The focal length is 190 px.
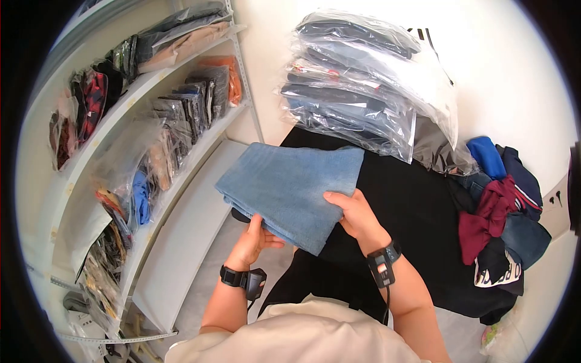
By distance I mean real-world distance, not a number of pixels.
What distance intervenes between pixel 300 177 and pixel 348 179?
10.5 centimetres

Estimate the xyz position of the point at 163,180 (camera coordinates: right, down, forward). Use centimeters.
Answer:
(-52.7, -3.3, 57.8)

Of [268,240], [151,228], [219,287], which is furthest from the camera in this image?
[151,228]

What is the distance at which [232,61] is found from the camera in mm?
702

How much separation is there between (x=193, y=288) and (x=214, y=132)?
0.921m

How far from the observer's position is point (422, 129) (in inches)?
21.79

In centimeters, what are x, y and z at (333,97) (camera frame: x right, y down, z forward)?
(8.3, -22.9, 42.3)

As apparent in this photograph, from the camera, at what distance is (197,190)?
3.424 feet

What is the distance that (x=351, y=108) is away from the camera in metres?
0.435

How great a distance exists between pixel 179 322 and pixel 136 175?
0.986 meters

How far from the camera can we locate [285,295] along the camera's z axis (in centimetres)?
50.8

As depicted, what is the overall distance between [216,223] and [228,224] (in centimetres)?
8.7

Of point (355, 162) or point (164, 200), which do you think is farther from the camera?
point (164, 200)

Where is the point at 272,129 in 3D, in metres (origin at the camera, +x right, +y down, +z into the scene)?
(-0.184, -0.388, 1.161)

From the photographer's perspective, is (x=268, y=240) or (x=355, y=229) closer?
(x=355, y=229)

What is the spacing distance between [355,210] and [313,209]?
0.254 feet

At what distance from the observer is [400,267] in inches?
11.09

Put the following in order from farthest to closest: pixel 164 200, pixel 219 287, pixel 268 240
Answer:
pixel 164 200
pixel 268 240
pixel 219 287

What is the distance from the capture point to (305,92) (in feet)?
1.464

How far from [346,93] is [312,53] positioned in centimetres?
13.1

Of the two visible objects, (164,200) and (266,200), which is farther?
(164,200)

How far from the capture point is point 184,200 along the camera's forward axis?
1036 millimetres

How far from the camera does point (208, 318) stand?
283mm
